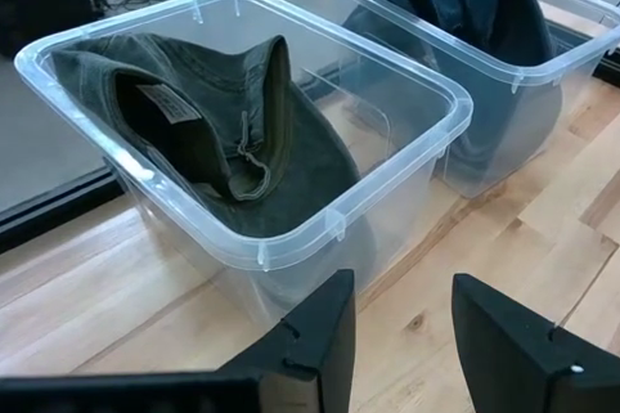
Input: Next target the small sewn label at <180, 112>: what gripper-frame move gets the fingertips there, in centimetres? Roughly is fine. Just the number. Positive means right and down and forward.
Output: [-12, -3, 15]
